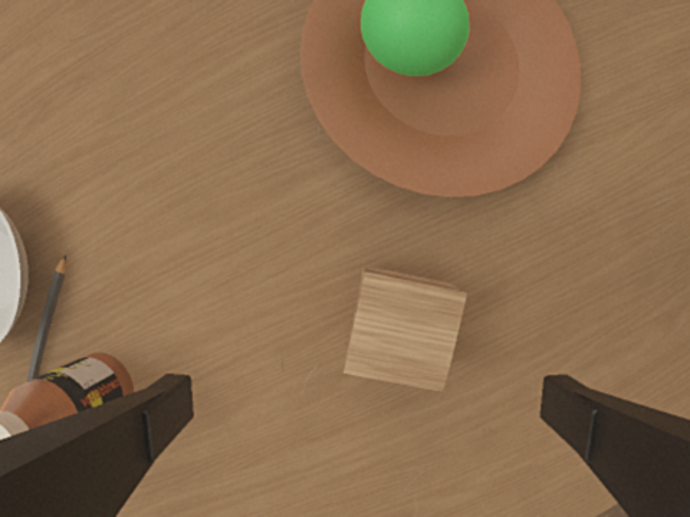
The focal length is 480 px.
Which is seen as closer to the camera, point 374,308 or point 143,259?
point 374,308

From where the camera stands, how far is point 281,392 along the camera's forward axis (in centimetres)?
27.2

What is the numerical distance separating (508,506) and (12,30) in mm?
487

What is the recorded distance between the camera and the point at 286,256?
26.8 centimetres

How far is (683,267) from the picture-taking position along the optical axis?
261 millimetres

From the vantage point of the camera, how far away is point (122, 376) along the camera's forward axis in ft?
0.872

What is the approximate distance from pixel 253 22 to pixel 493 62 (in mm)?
146

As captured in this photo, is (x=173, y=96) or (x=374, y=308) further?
(x=173, y=96)

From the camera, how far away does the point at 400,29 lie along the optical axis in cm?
20.4

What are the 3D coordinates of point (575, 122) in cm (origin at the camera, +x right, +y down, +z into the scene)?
(14.1, -8.3, 25.9)

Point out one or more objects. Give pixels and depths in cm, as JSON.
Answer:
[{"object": "cube", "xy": [404, 329], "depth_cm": 21.9}, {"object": "ball", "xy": [414, 33], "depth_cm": 20.4}, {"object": "pencil", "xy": [46, 319], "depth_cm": 26.7}, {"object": "plate", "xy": [453, 108], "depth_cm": 25.7}, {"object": "bottle", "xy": [58, 395], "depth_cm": 20.3}]

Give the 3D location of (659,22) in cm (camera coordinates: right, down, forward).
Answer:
(21.9, -16.4, 25.3)

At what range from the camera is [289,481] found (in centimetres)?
27.5

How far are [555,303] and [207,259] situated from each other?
207 mm

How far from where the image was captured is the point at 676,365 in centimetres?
26.4

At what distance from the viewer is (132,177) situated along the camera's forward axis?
0.268 meters

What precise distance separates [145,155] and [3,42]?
0.168 meters
